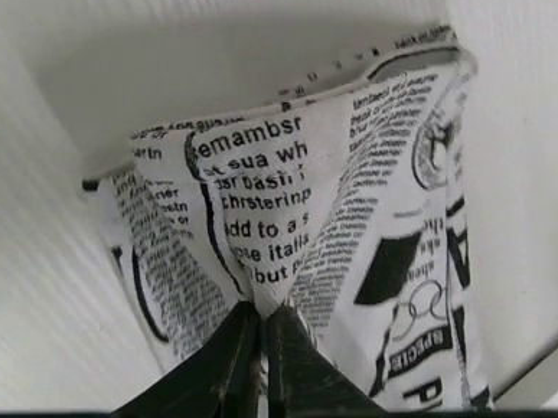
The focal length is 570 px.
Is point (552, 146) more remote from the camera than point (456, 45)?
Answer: Yes.
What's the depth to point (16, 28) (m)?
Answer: 0.135
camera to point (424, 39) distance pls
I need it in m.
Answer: 0.186
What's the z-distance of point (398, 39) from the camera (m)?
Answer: 0.187
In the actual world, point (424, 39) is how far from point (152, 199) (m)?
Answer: 0.102
